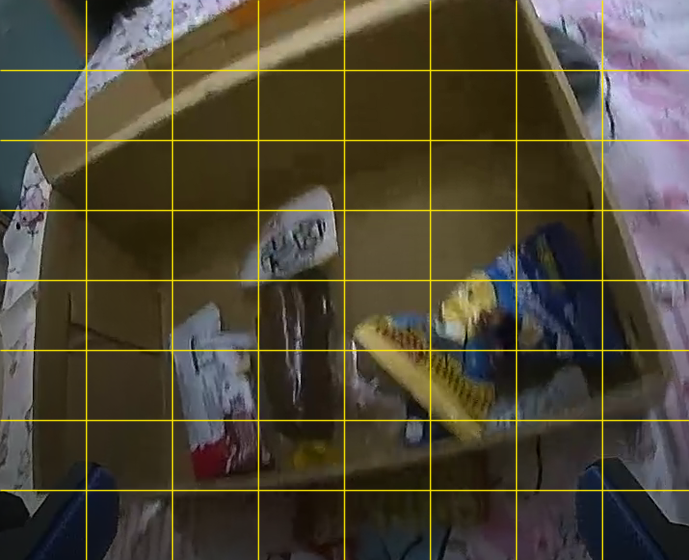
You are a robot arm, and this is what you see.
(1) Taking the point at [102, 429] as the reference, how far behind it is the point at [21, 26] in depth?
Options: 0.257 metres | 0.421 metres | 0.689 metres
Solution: 0.421 metres
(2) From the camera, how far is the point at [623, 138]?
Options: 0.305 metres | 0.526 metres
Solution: 0.305 metres
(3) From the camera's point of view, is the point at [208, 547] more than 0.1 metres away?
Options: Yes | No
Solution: Yes
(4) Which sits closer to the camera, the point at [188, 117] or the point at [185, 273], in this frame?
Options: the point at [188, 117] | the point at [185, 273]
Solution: the point at [188, 117]
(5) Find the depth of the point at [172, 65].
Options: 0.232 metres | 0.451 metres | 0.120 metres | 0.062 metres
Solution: 0.451 metres
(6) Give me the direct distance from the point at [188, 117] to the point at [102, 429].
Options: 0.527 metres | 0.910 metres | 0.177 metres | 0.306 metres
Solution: 0.177 metres
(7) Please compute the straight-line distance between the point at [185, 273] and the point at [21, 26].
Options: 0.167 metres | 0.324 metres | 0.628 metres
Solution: 0.628 metres
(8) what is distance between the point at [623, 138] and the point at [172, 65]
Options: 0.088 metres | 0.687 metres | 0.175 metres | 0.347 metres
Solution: 0.347 metres
